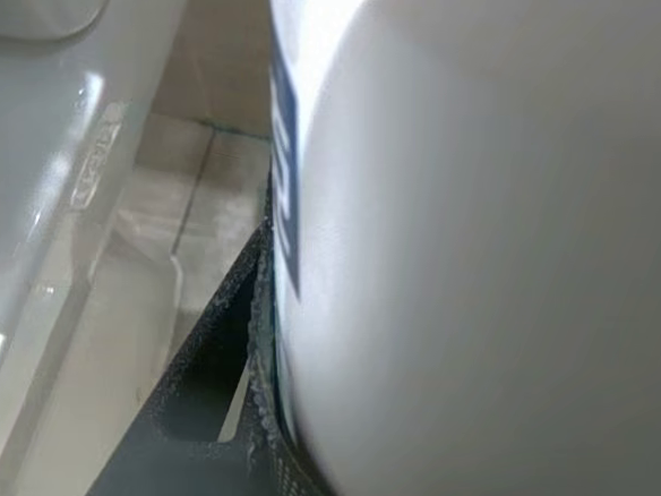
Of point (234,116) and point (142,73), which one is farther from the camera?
point (234,116)
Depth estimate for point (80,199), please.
25.8 cm
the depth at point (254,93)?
73.2 cm
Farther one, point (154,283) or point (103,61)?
point (154,283)
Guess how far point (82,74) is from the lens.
25.4 cm
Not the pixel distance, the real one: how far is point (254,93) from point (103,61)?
47.9 cm
